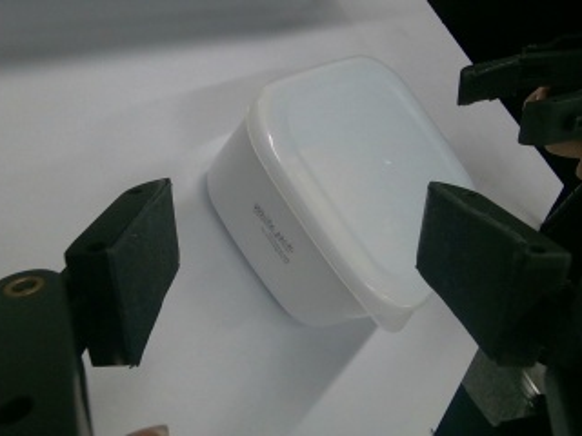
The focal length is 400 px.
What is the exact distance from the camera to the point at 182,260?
7.05 inches

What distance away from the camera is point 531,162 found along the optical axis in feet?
1.566

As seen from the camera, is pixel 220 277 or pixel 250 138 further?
pixel 220 277

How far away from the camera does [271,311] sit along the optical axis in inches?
7.71

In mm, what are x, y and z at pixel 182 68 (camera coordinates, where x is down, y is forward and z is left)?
(-87, 227, 63)

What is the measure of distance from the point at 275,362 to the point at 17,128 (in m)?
0.153

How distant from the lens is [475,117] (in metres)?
0.441

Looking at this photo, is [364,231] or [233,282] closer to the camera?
[364,231]

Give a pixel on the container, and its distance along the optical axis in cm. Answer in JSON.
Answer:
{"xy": [342, 164], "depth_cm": 16.9}

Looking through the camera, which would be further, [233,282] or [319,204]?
[233,282]

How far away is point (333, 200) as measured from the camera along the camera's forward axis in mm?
156

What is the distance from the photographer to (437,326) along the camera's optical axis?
0.870ft

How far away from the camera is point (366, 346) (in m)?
0.222

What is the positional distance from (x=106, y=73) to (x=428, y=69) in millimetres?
337

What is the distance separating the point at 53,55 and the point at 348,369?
0.215 m

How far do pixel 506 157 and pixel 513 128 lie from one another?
74 mm

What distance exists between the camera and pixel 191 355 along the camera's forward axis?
164 mm

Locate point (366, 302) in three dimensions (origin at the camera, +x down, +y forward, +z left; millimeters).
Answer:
(32, 151, -28)
